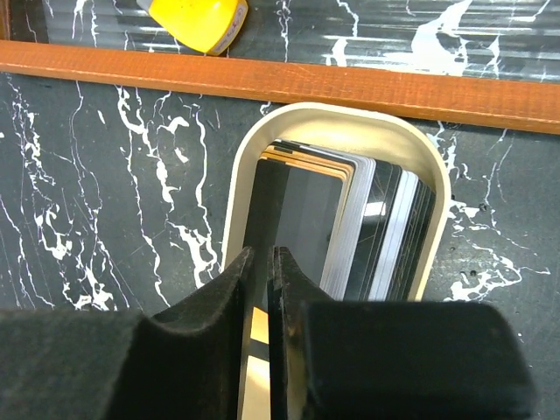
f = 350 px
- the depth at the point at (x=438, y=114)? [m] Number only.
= 0.155
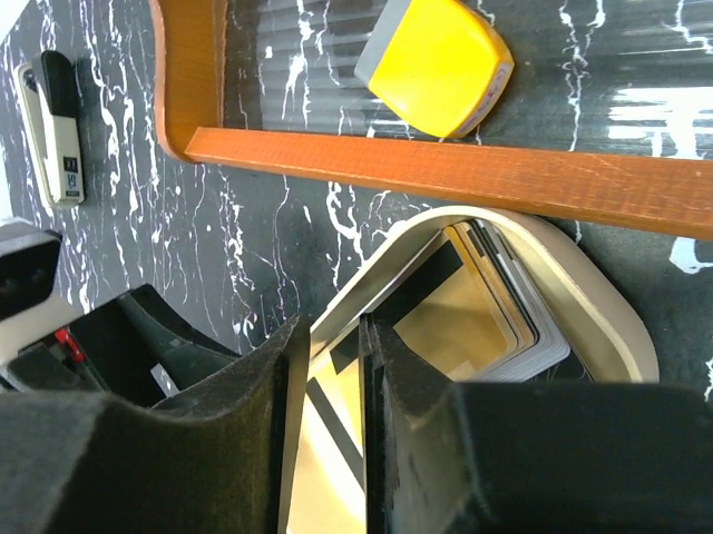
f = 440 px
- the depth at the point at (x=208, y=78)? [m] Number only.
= 0.267
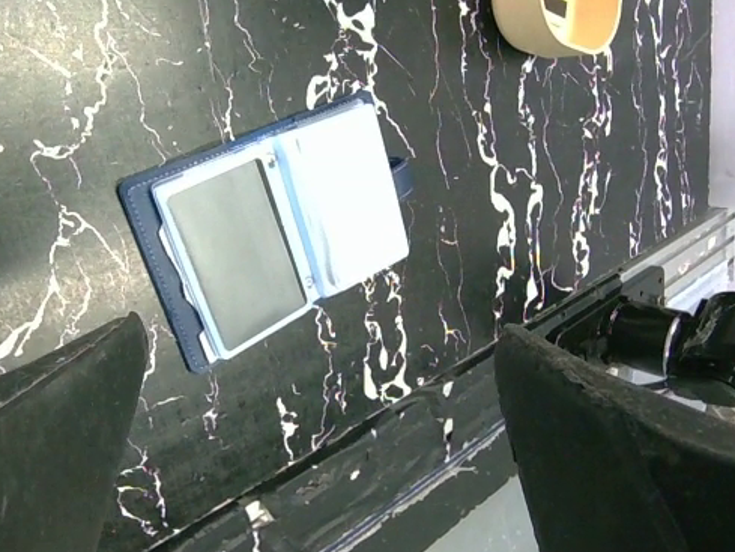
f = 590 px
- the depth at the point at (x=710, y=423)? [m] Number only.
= 0.087
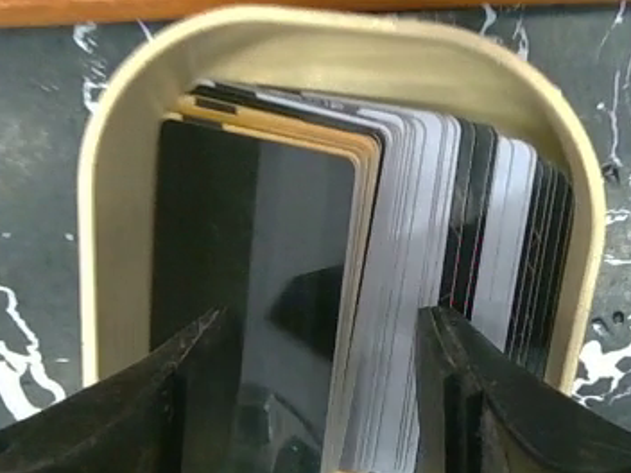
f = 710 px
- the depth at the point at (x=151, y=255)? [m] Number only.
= 0.165
